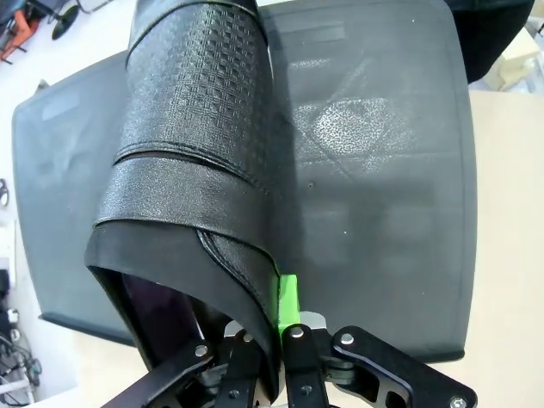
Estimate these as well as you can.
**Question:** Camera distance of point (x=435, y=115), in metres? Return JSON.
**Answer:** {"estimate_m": 0.166}

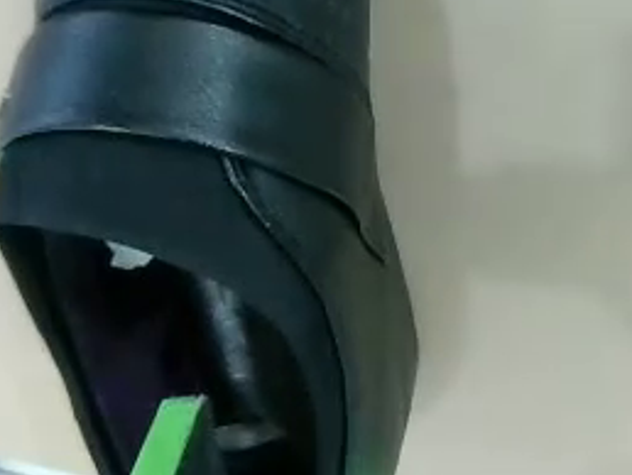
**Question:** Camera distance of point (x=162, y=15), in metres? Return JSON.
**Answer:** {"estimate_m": 0.152}

